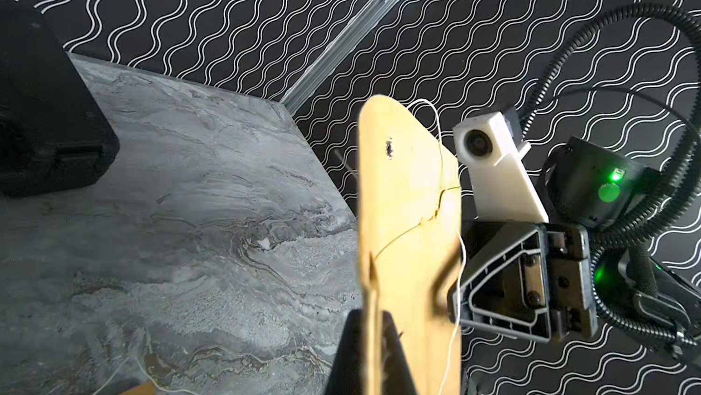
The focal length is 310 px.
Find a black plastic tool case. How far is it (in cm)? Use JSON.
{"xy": [24, 137], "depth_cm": 24.4}
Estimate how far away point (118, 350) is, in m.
0.256
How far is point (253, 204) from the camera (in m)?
0.485
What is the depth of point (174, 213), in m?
0.372
